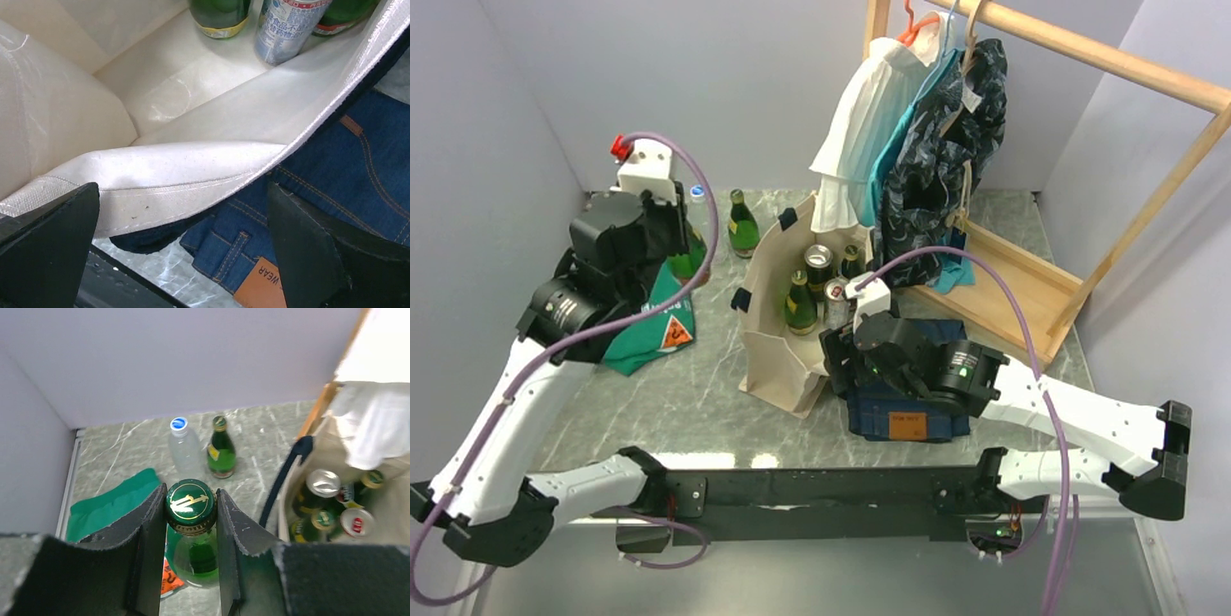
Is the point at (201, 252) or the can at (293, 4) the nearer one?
the can at (293, 4)
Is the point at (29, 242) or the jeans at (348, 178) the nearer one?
the point at (29, 242)
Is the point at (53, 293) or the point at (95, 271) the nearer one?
the point at (53, 293)
